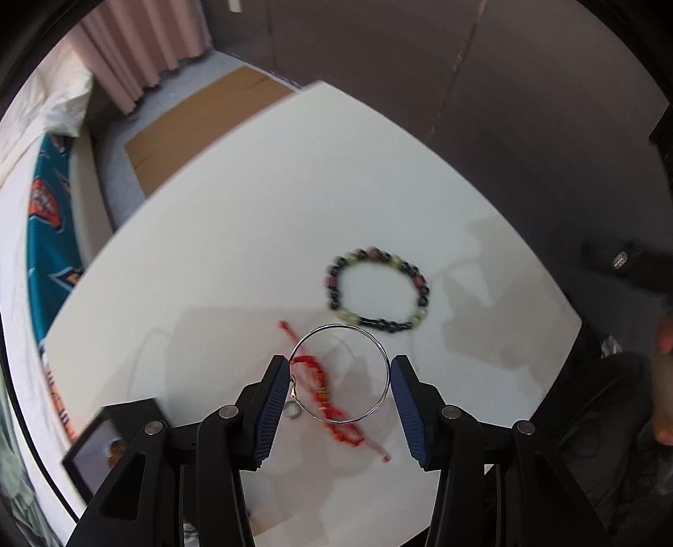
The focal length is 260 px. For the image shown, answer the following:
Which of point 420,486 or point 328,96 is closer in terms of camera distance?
point 420,486

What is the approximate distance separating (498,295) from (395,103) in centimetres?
64.7

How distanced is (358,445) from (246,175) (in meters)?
0.219

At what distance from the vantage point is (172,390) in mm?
150

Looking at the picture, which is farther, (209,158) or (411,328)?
(209,158)

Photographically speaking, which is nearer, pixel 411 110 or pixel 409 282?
pixel 409 282

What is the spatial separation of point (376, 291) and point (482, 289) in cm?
8.2

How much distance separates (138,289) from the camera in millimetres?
169

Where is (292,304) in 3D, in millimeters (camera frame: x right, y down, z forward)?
(-29, 20, 170)

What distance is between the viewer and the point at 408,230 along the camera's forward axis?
0.608 ft

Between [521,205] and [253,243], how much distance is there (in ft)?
1.978

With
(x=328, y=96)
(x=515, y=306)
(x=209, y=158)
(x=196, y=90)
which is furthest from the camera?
(x=196, y=90)

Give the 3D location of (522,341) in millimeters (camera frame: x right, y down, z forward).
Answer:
(144, 49, 161)

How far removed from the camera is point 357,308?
17.0 centimetres

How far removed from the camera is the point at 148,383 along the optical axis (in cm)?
14.9

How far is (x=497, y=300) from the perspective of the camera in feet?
0.561

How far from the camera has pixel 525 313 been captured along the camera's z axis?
16.7cm

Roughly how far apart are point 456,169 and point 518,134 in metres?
0.223

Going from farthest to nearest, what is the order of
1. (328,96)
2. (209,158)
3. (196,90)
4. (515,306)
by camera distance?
(196,90) > (328,96) > (209,158) > (515,306)

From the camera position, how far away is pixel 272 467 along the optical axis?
0.449 ft

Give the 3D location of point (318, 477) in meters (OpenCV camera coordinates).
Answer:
(-0.012, 0.134, 0.136)

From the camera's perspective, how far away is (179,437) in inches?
2.37

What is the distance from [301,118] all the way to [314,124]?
1.6cm
